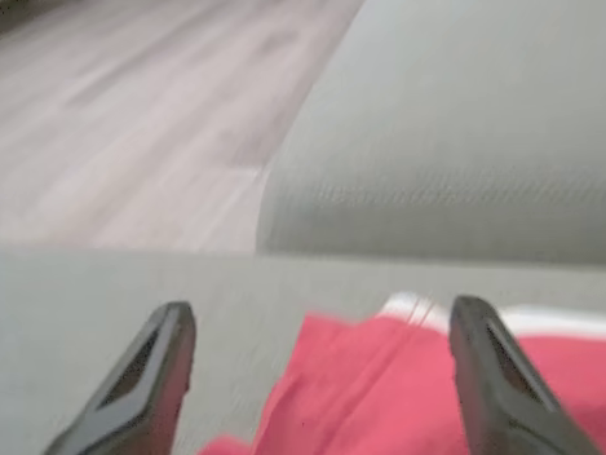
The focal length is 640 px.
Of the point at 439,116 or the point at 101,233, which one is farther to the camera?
the point at 101,233

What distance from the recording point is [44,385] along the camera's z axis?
272mm

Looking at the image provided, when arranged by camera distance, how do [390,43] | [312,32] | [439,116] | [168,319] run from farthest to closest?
[312,32]
[390,43]
[439,116]
[168,319]

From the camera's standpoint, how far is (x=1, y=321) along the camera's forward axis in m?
0.325

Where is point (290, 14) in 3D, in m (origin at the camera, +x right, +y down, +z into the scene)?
(-0.042, -0.708, 2.180)

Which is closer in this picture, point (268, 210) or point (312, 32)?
point (268, 210)

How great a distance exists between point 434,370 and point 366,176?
0.315m

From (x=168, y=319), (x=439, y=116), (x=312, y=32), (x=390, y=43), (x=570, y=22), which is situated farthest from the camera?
(x=312, y=32)

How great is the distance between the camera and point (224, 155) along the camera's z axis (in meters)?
1.328

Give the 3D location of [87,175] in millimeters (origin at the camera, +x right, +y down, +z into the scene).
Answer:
(-451, -108, 1349)

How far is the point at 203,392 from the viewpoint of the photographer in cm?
25.3

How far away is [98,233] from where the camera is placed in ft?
3.734

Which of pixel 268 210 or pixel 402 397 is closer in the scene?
pixel 402 397

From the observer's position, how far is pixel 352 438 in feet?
0.531

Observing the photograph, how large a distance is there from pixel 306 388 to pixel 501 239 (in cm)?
31.5

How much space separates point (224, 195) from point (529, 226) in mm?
805

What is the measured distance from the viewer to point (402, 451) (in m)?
0.151

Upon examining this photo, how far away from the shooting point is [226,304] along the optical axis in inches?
12.25

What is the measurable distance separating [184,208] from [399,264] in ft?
2.917

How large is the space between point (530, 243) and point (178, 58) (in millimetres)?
1650

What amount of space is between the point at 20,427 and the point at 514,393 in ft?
0.747

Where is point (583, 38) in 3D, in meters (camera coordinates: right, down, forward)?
(0.247, -0.166, 0.565)

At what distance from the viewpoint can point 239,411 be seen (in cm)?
24.0
